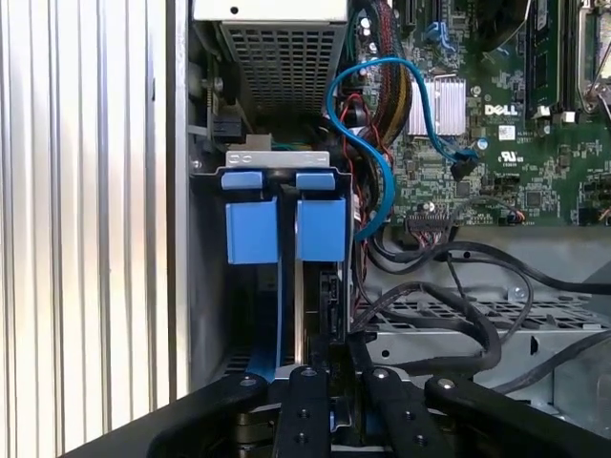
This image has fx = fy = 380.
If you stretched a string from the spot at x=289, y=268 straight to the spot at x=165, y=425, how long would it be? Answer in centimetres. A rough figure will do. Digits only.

10

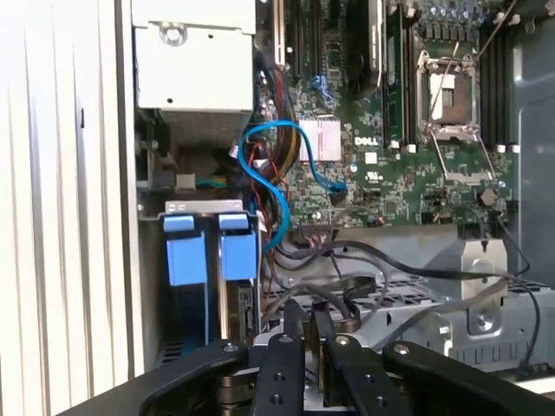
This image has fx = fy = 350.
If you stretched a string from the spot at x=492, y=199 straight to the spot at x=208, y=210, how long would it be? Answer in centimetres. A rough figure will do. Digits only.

36

